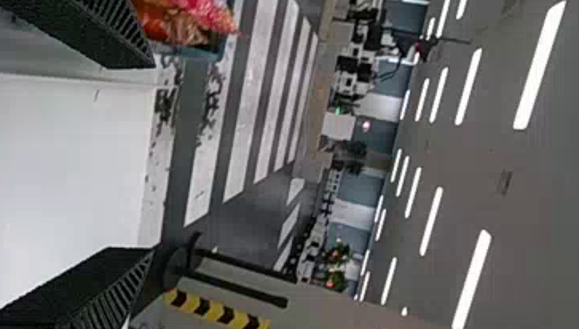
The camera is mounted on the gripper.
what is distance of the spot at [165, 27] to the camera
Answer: Around 1.2 ft.
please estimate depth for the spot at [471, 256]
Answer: Around 13.6 ft.
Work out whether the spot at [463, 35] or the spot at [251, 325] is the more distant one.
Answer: The spot at [463, 35].
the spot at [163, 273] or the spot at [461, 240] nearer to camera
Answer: The spot at [163, 273].
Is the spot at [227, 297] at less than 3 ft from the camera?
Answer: No.
